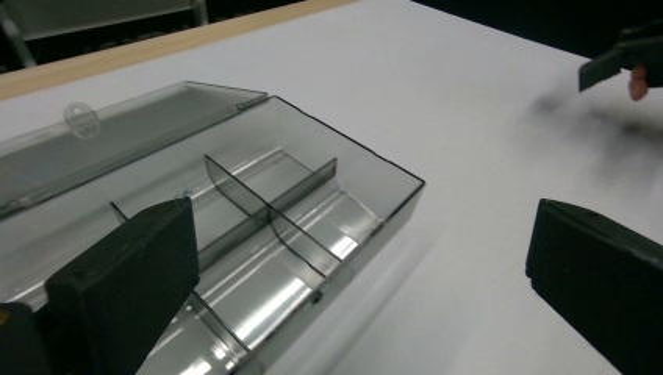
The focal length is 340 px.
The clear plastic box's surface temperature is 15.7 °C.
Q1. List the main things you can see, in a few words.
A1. Divided plastic box, table, gripper fingers, another dark gripper-like object

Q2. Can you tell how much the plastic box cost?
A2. No, I can't tell its price from the photo.

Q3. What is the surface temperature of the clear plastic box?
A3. The clear plastic box's surface temperature is 15.7 °C.

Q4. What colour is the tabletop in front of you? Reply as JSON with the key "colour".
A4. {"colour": "white"}

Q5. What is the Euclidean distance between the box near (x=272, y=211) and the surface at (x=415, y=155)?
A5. Around 14.5 centimeters.

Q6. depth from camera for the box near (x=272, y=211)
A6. Around 18.8 centimeters.

